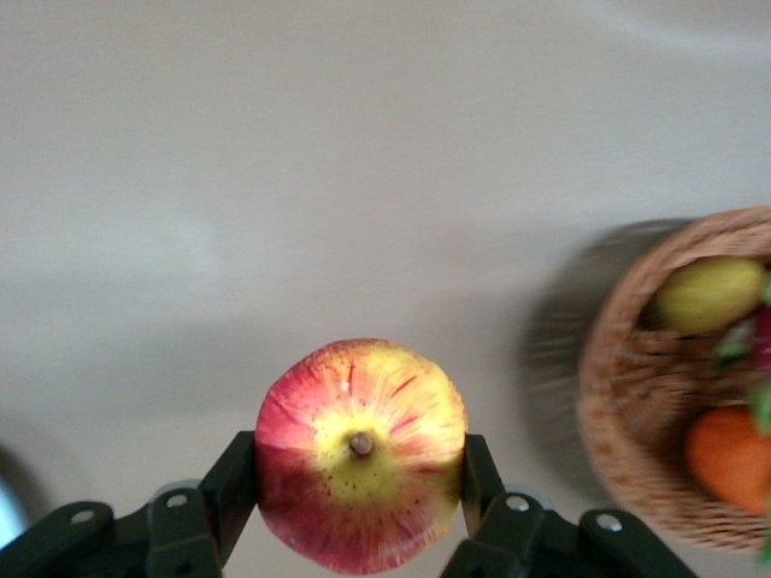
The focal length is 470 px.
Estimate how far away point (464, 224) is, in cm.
36.6
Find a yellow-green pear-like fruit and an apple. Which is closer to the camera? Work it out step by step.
Yellow-green pear-like fruit: at (711, 292), depth ≈ 30.7 cm
Apple: at (359, 434), depth ≈ 13.5 cm
Comparison: 13.5 < 30.7
Closer to the camera: apple
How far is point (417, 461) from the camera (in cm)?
13.4
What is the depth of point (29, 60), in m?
0.351
